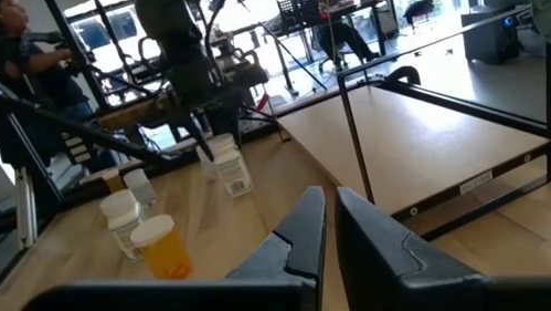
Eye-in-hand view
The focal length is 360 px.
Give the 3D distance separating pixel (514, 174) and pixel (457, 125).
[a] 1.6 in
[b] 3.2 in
b

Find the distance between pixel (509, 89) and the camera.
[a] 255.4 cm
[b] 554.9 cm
a

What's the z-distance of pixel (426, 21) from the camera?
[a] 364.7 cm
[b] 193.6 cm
a

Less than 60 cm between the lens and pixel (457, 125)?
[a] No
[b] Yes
b

